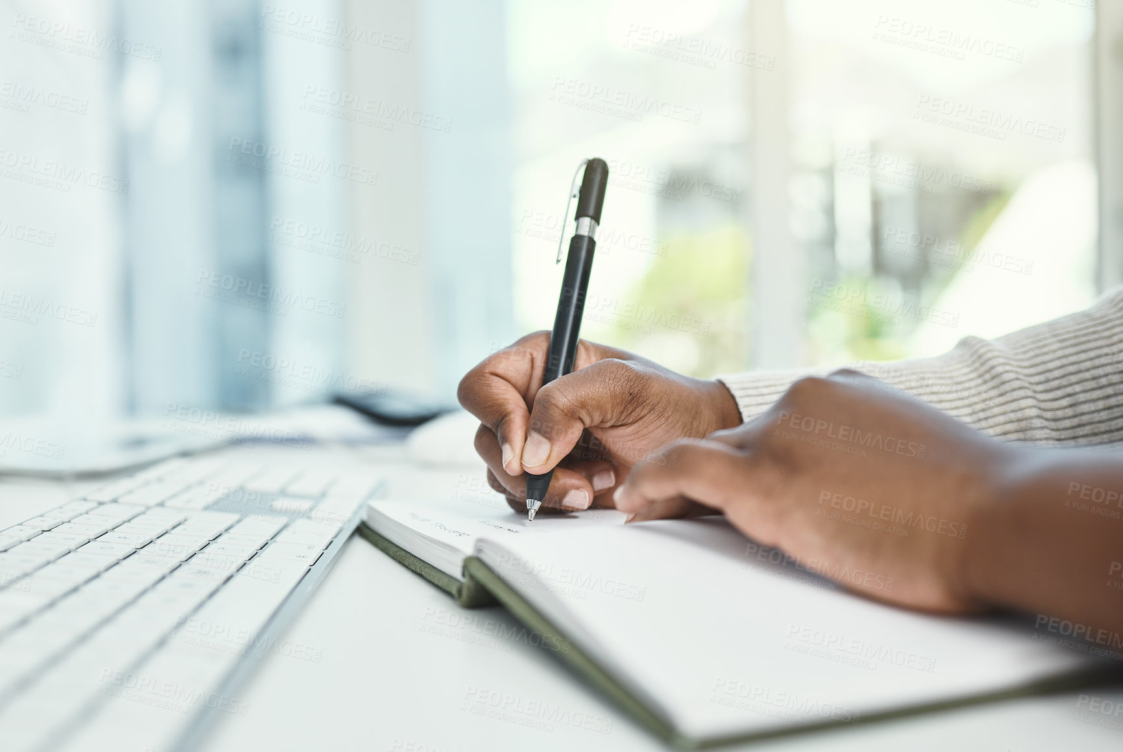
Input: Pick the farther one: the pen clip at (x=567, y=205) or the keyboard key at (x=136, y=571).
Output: pen clip
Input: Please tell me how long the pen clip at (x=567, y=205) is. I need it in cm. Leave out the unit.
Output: 4.4
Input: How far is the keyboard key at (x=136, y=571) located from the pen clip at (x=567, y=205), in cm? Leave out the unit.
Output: 23.3
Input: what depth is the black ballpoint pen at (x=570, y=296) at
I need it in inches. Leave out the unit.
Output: 14.0
